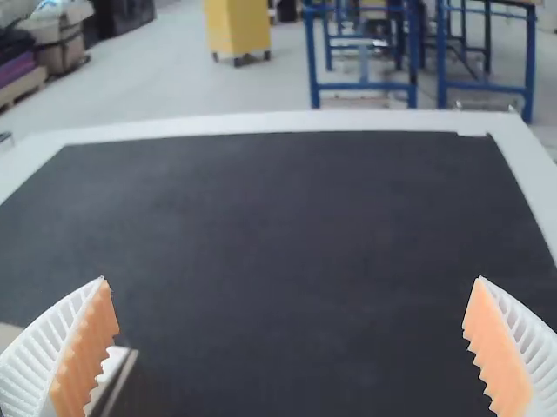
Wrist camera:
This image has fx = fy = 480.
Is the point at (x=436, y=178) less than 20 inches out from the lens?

Nope

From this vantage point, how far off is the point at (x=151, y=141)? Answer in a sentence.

In this image, the depth of the point at (x=151, y=141) is roughly 104.6 centimeters.

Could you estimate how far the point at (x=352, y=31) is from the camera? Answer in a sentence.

The point at (x=352, y=31) appears at a camera distance of 490.1 centimeters.

